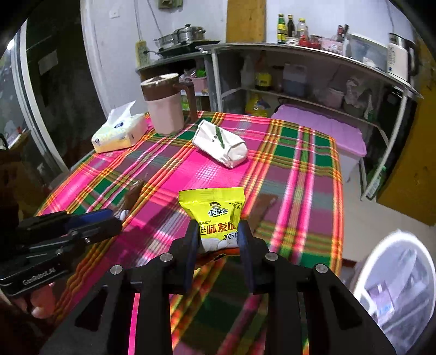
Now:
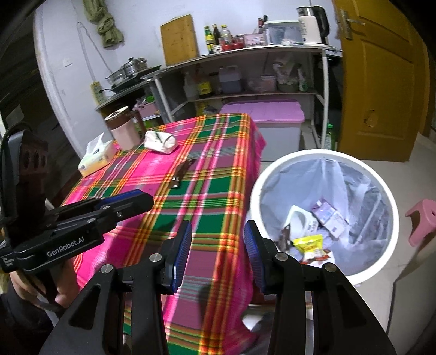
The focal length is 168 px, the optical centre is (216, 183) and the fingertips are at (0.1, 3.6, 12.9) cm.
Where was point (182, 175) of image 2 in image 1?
[255, 226]
